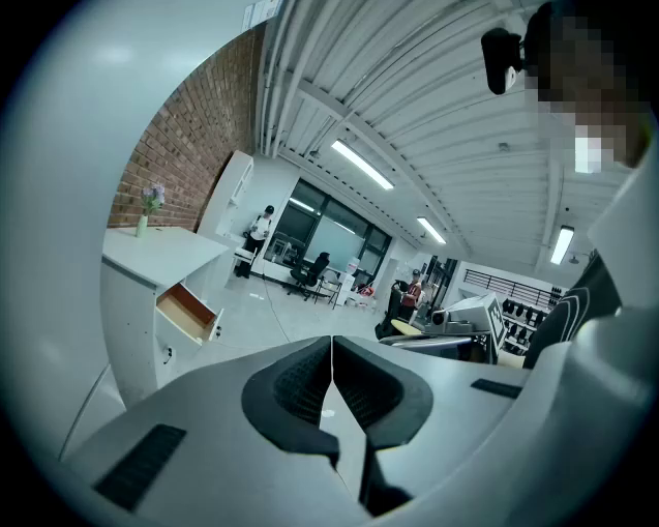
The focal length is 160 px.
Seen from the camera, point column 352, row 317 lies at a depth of 3.53 m.
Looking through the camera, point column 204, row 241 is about 1.27 m away.
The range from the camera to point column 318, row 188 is 3.94 m.
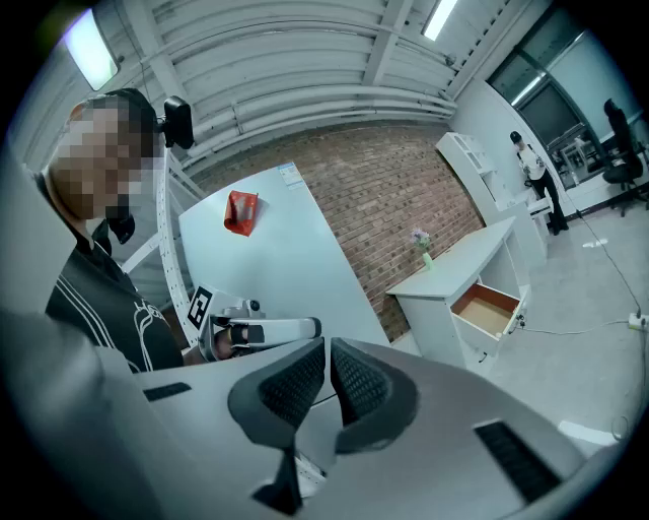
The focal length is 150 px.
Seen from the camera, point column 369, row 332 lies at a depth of 0.49 m.
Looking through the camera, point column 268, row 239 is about 0.50 m away.
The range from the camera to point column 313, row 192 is 1.26 m.
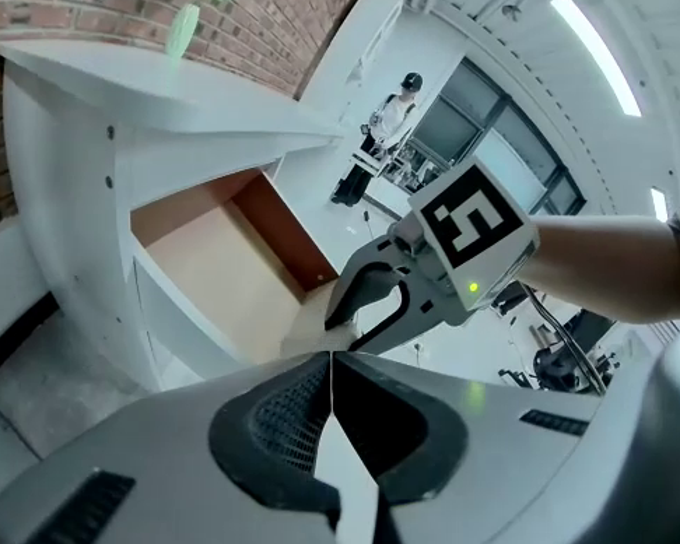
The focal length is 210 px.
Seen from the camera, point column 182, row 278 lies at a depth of 0.27 m.
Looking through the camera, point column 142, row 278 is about 0.15 m away.
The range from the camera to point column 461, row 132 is 2.55 m.
